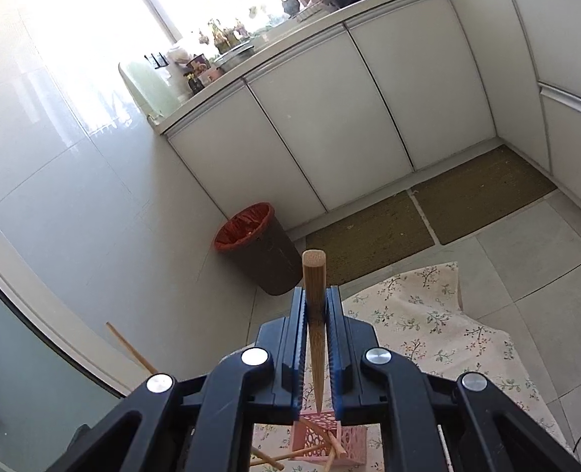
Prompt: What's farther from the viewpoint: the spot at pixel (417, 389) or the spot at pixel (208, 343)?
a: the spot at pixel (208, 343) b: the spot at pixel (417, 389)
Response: a

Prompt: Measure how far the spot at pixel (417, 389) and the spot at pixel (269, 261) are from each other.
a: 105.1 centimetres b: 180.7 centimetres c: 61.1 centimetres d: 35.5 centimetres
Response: a

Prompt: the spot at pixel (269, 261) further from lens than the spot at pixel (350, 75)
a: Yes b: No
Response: a

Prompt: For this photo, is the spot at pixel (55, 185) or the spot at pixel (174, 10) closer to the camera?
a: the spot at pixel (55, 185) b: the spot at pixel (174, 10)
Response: a

